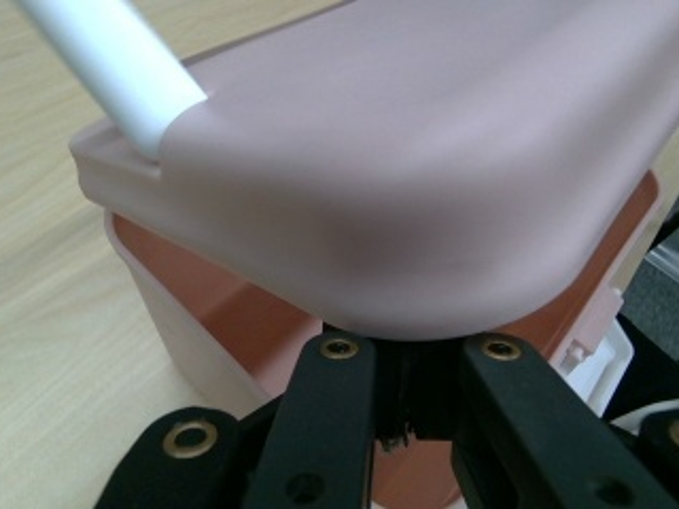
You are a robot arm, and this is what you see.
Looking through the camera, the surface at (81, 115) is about three hundred fifty-four millimetres away.
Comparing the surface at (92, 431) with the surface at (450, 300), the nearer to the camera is the surface at (450, 300).
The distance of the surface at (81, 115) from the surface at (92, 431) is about two hundred forty millimetres.
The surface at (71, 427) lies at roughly two hundred thirty-six millimetres from the camera.
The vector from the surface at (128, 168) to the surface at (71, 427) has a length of one hundred eighty-one millimetres.
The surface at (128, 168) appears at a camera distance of one hundred nineteen millimetres.
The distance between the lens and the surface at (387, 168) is seventy-three millimetres.
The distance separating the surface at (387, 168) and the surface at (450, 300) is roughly twenty-five millimetres.
